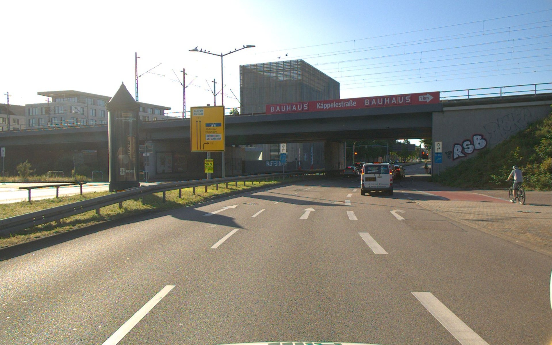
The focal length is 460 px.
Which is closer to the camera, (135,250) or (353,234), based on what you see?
(135,250)

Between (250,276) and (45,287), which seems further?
(250,276)

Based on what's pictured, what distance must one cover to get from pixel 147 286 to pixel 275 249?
360 centimetres

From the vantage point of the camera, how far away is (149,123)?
59.5m

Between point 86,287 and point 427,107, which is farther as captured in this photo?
point 427,107

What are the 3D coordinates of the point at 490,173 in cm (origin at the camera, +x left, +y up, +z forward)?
(-1504, -26, 3320)

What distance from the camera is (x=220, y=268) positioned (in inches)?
293

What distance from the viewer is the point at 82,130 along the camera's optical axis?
63.5m

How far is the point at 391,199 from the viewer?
2607cm

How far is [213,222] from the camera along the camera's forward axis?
1389 centimetres

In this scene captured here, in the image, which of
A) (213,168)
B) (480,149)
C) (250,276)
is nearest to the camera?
(250,276)

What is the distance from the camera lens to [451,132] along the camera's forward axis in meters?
40.8

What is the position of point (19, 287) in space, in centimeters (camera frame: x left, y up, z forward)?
(343, -147, 610)

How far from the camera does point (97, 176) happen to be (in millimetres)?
56122

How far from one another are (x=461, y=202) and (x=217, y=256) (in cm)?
1794

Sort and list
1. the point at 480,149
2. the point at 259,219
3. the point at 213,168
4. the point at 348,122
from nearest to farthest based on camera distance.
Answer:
the point at 259,219 → the point at 480,149 → the point at 348,122 → the point at 213,168

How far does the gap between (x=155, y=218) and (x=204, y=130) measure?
18.1 meters

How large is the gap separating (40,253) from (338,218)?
9529 mm

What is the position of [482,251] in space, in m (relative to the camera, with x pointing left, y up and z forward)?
(-4.29, -1.67, 9.86)

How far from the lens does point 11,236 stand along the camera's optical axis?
30.4 feet

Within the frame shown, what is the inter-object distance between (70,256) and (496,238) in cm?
951

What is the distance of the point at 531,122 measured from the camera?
38471 mm

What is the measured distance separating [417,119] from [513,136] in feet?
28.9
